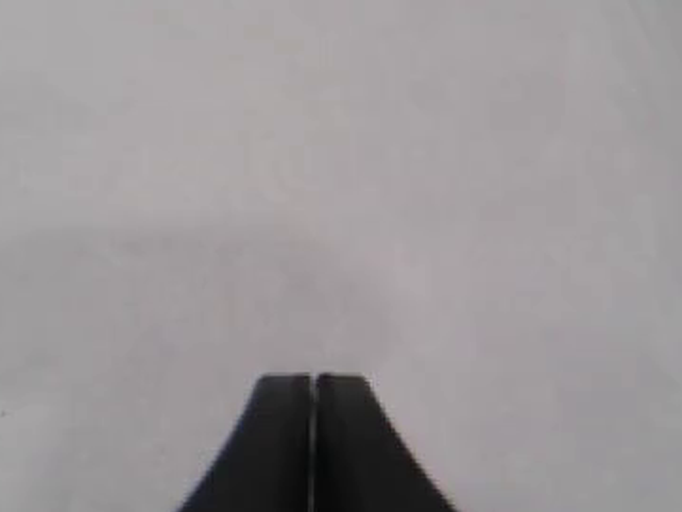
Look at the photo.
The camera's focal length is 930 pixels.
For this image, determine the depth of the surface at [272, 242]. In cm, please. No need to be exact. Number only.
26
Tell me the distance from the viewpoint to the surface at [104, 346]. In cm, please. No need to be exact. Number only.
23
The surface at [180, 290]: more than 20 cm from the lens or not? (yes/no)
Yes.
